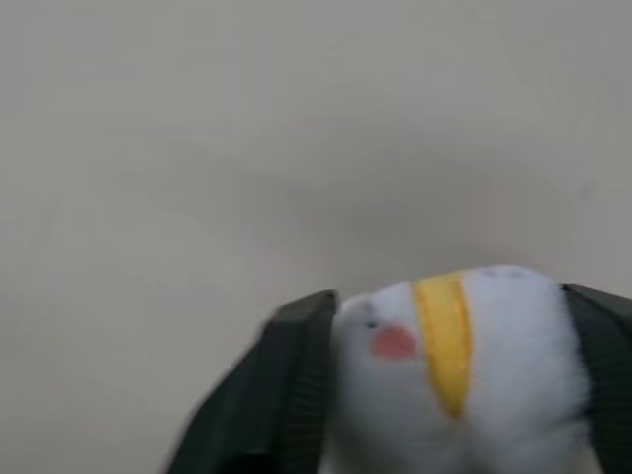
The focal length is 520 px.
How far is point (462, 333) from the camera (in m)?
0.085
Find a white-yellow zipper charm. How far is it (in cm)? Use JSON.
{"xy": [453, 388], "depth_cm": 8.2}
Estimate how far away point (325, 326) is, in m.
0.085
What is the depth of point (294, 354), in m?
0.071
